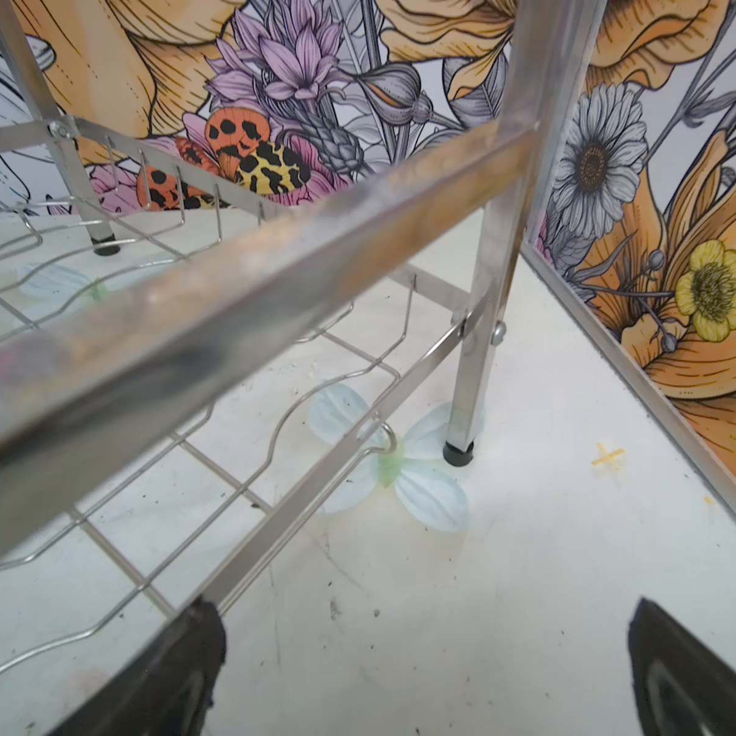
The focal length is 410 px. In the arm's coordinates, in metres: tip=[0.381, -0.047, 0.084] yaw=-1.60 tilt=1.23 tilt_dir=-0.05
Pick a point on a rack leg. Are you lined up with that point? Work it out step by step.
Rack leg: at (555, 29)
Going straight down, the gripper lands at: (402, 697)
Error right in the image: about 0.026 m
Error up in the image: about 0.098 m
Image right, in the arm's axes = (cos(yaw), sin(yaw)) = (cos(-1.60), sin(-1.60)) = (-0.029, -1.000)
Image up, in the arm's axes = (-sin(yaw), cos(yaw)) = (1.000, -0.029)
Move = error right * image right + error up * image up = 0.026 * (-0.029, -1.000) + 0.098 * (1.000, -0.029) = (0.097, -0.029) m
New position = tip + move = (0.381, -0.047) + (0.097, -0.029) = (0.478, -0.076) m
Length of the move = sqrt(0.097^2 + (-0.029)^2) = 0.101 m
Lined up (within 0.02 m)? 0.101 >= 0.02, so no
